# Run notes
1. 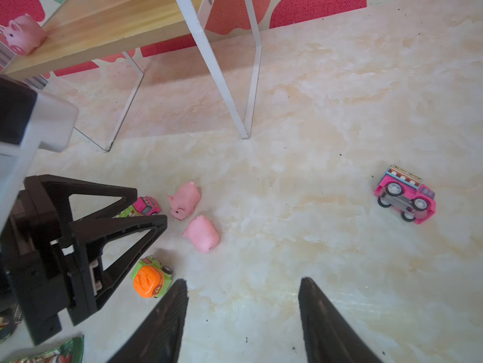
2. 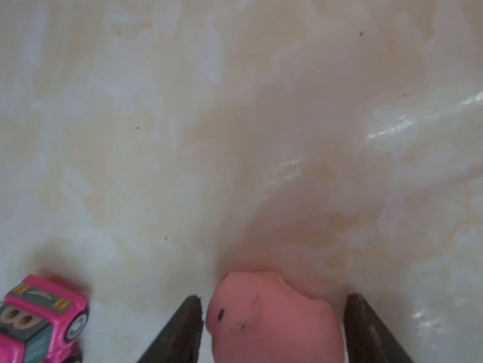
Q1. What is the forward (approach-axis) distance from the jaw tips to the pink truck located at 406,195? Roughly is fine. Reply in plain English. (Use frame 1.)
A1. For the fingertips to be even with the pink truck located at 406,195, the arm must advance 0.10 metres.

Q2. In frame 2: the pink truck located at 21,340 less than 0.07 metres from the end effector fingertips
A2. Nope.

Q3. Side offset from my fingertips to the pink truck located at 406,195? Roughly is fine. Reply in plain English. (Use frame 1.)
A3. To be in line with the pink truck located at 406,195, the fingertips should slide 0.15 metres to the right.

